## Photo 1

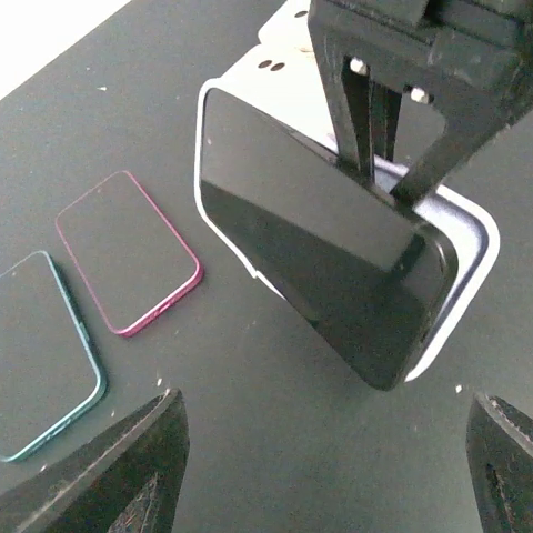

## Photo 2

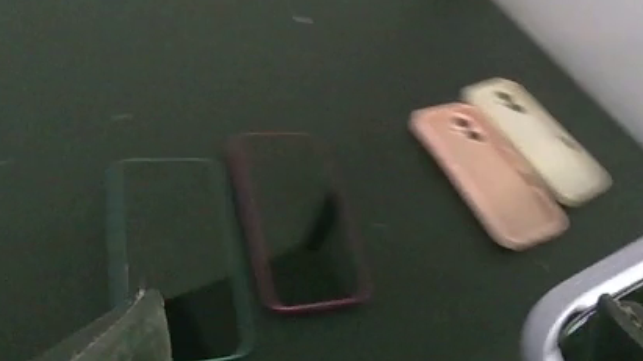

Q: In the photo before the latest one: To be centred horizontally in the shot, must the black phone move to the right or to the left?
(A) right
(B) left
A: B
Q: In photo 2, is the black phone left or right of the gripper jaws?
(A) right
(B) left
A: B
